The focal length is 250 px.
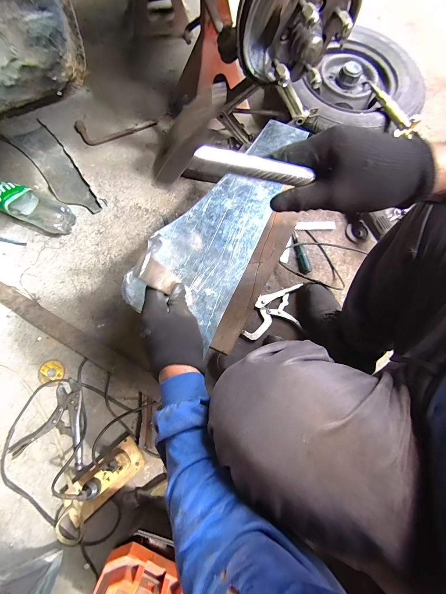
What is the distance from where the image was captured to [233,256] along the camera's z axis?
475mm

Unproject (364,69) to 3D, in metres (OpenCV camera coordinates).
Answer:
(0.506, -0.818, 0.896)

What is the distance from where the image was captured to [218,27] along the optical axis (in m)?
0.50

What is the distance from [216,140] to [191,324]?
0.69 m

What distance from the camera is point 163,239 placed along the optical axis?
478 millimetres

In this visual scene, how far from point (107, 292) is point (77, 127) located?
623 mm

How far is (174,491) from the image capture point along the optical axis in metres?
0.24

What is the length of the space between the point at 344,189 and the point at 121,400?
69.5cm

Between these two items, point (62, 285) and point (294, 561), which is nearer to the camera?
point (294, 561)

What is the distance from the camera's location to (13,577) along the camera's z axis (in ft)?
1.76

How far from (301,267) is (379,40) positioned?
91.4cm

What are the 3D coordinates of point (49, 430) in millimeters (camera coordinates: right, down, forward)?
(-449, 346, 629)

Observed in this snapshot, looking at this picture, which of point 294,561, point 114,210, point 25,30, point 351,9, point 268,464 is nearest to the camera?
point 268,464

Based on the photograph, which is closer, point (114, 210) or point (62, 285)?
point (62, 285)

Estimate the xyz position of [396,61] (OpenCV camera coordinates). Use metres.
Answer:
(0.618, -0.843, 0.898)

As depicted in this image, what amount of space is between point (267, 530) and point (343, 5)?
2.490 ft

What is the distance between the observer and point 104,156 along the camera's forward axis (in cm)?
86.0

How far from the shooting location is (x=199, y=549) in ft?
0.70

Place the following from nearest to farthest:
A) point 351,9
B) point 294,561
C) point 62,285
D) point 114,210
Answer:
point 294,561 → point 351,9 → point 62,285 → point 114,210

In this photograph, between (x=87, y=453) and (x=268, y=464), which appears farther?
(x=87, y=453)

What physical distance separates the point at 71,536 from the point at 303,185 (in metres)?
0.88

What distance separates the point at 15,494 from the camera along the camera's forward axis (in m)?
0.60

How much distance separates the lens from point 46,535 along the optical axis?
1.907 feet
